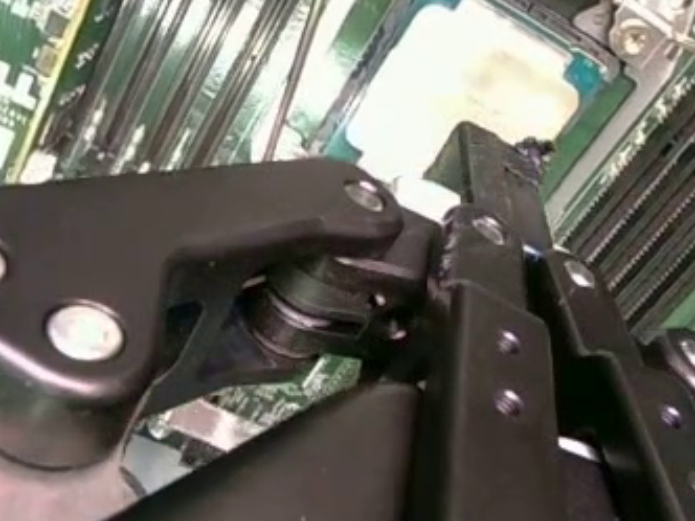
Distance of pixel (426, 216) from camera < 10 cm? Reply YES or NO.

NO

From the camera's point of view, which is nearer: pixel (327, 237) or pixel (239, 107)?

pixel (327, 237)

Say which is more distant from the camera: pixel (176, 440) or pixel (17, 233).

pixel (176, 440)

